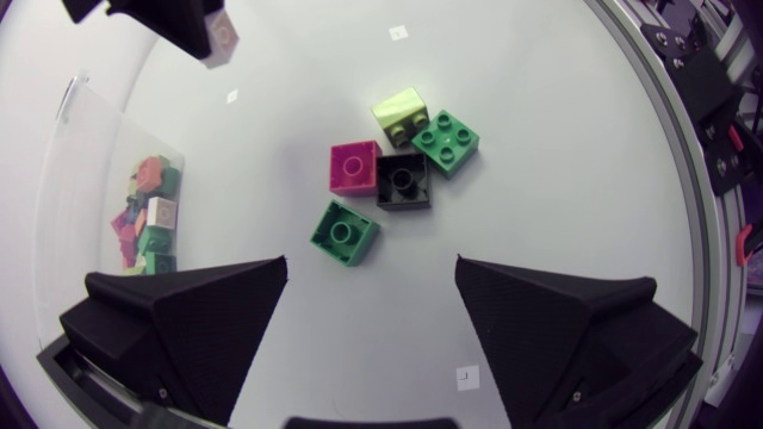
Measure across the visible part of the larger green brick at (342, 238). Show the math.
Actual size: about 3.3 cm
Edges: (332, 256), (356, 213)
Size in the image = sqrt((356 - 332)^2 + (256 - 213)^2) = 49 px
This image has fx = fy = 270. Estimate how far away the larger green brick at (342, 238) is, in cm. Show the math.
Depth = focal length * actual size / size in the image = 270 * 3.3 / 49 = 18.2 cm
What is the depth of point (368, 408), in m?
0.151
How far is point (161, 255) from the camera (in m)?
0.220
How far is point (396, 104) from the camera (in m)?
0.164
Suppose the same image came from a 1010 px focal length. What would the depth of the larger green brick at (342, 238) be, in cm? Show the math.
Depth = focal length * actual size / size in the image = 1010 * 3.3 / 49 = 68.0 cm
